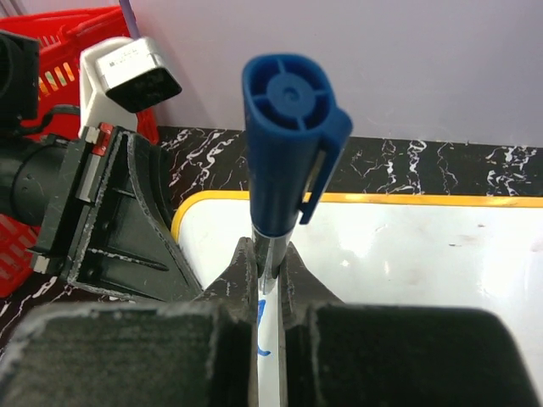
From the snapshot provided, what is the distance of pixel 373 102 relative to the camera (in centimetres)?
53.9

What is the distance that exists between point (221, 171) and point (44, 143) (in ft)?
1.17

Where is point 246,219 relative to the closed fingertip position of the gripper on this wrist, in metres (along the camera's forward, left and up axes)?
(0.070, 0.017, 0.011)

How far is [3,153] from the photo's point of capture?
209 millimetres

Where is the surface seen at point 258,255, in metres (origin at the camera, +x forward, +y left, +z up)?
(0.110, 0.005, -0.016)

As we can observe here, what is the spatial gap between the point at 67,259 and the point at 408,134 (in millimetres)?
526

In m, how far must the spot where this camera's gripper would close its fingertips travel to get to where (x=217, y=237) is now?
0.08

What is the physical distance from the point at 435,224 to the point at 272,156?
0.16 m

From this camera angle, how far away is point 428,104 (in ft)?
1.68

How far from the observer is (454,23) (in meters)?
0.43

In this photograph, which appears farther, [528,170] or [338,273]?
[528,170]

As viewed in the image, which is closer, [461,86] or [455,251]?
[455,251]

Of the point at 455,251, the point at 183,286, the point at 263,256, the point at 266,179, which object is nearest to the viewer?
the point at 266,179

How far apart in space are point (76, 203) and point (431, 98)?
49.9 centimetres

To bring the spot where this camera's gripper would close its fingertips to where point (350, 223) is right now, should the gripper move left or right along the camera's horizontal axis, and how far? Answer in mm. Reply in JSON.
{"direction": "right", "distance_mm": 46}

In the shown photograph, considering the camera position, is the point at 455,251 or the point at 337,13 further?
the point at 337,13

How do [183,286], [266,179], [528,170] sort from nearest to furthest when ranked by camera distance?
[266,179]
[183,286]
[528,170]

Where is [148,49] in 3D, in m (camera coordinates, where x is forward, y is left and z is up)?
(0.203, 0.078, 0.097)

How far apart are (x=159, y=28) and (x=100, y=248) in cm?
50.5

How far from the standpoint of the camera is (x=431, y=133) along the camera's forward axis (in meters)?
0.54

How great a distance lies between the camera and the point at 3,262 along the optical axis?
40.3 cm

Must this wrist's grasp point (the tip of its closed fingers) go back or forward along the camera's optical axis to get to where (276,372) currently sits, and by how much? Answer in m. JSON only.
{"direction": "forward", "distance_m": 0.036}

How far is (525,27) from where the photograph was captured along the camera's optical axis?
1.328 feet

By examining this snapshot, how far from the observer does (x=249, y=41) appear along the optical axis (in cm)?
53.5

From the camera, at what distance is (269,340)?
0.631 feet

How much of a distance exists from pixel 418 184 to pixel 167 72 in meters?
0.39

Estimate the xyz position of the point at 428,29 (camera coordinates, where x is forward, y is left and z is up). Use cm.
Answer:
(44.0, -20.5, 23.8)
